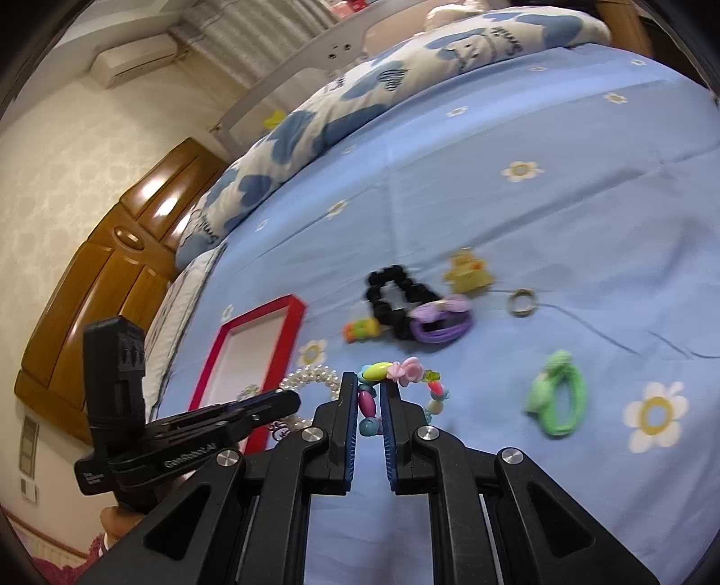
> Camera-to-point (554, 285) range?
Approx. 7.2 inches.
> how far away is point (167, 370) from the camera in this shot
Approx. 24.0 inches.
> what is distance between point (168, 413) and point (438, 102)
Approx. 39.3 inches.
> For this photo, is point (328, 161) or point (308, 462) closer to the camera?
Point (308, 462).
> Can you measure point (167, 370) to point (510, 356)?
Approx. 31.3 inches.
> What's the depth to point (168, 413)?
Approx. 19.2 inches.
> How far away from the viewer does point (438, 102) sit?
Approx. 21.4 inches.
> camera to point (510, 356) distance pls
Approx. 7.0 inches.
